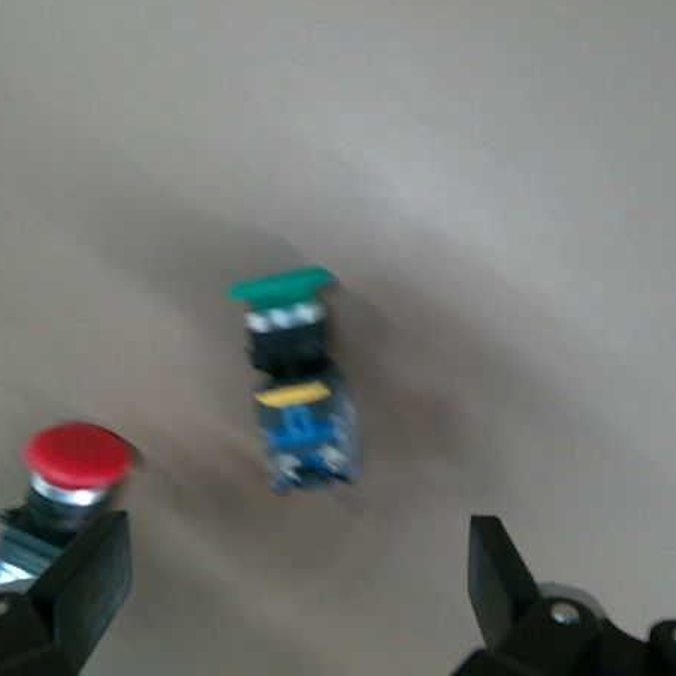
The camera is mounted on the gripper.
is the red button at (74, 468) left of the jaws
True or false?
true
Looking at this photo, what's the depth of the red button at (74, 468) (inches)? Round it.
The red button at (74, 468) lies at roughly 9 in from the camera.
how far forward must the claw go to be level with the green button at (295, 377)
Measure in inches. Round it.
Looking down the gripper's axis, the fingertips are behind the green button at (295, 377) by 2 in.
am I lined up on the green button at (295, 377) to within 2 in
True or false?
true
